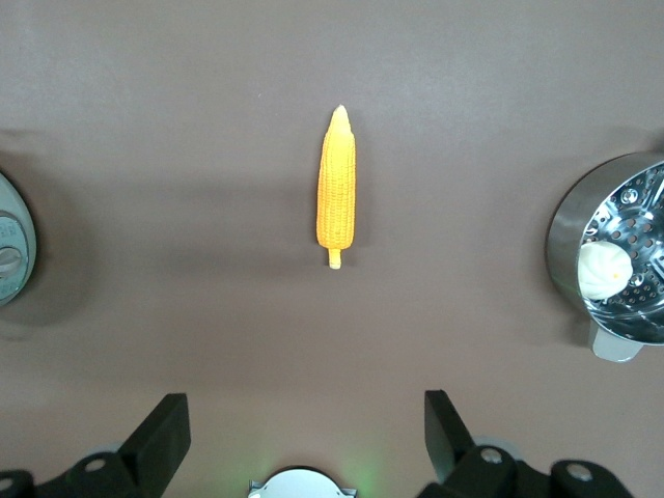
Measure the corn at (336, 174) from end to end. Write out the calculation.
Real size ≈ 20.9 cm
Endpoints: (334, 268), (338, 107)
Apparent size = √((338 − 334)² + (268 − 107)²) = 161 px
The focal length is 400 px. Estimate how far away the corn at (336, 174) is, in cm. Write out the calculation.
Distance = focal length × real size ÷ apparent size = 400 × 20.9 ÷ 161 = 51.9 cm
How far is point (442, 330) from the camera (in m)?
0.60
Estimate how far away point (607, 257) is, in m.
0.52
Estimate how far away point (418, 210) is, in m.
0.55
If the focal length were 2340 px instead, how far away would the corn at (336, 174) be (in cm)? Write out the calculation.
Distance = focal length × real size ÷ apparent size = 2340 × 20.9 ÷ 161 = 303.8 cm
